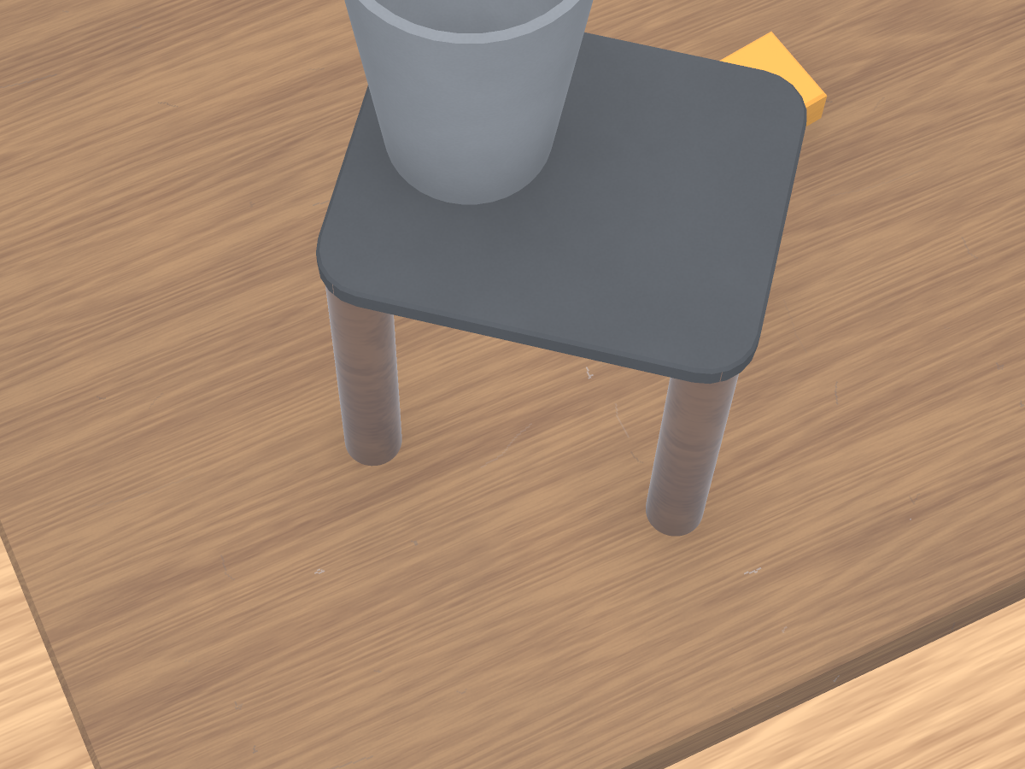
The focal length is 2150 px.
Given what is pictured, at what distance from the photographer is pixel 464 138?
1.849 ft

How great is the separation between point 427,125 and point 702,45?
23.5cm

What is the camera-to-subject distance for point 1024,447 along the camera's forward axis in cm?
70.4

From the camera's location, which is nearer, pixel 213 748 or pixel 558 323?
pixel 558 323

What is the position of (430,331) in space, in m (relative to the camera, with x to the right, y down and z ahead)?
(-0.027, -0.018, 0.719)

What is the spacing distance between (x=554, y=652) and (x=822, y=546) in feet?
0.306

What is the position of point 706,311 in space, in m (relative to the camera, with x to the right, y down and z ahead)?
(0.053, -0.020, 0.589)

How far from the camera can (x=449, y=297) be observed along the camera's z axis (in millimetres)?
590

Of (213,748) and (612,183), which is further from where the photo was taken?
(213,748)

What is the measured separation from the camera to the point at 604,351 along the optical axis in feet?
1.917

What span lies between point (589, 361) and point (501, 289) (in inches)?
5.05

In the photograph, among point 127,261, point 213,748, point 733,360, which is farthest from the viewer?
point 127,261

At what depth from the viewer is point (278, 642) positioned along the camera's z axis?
2.198 feet

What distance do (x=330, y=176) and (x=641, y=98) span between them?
16.0 centimetres

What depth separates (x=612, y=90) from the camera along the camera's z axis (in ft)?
2.036

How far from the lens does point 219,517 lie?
68.8 centimetres

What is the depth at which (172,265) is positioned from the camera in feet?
2.388

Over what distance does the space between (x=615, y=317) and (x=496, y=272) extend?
0.116 ft

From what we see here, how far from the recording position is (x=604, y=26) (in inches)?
30.47

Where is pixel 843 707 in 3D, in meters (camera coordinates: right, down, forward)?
(0.218, 0.213, 1.421)

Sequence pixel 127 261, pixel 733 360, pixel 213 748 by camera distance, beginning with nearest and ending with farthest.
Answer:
pixel 733 360
pixel 213 748
pixel 127 261

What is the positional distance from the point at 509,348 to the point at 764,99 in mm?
140
